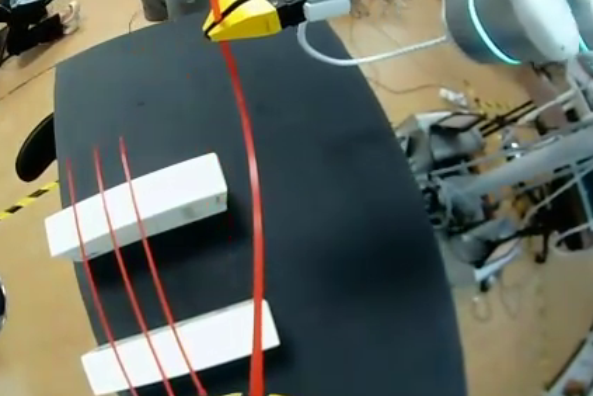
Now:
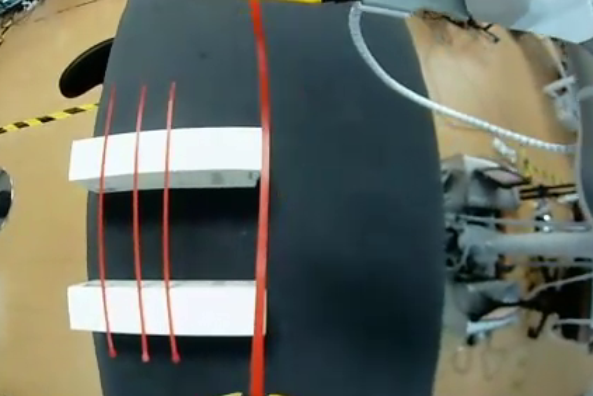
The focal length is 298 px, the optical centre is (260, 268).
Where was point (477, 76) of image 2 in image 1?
[404, 36]
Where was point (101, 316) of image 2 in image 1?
[120, 374]
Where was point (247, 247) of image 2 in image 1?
[239, 268]
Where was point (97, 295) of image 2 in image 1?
[110, 356]
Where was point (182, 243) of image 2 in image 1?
[177, 285]
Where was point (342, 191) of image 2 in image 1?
[310, 187]
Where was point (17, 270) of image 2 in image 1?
[30, 360]
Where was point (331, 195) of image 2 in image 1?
[301, 194]
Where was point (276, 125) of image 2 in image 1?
[229, 145]
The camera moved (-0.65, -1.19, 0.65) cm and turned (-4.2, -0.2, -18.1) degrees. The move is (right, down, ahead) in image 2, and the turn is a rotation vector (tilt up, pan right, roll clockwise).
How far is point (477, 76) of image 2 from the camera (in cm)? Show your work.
In image 1: (404, 36)
Lens distortion: too large to triangulate
Depth ≈ 138.4 cm
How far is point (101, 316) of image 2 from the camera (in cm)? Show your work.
In image 1: (120, 374)
Lens distortion: too large to triangulate
Depth ≈ 36.2 cm
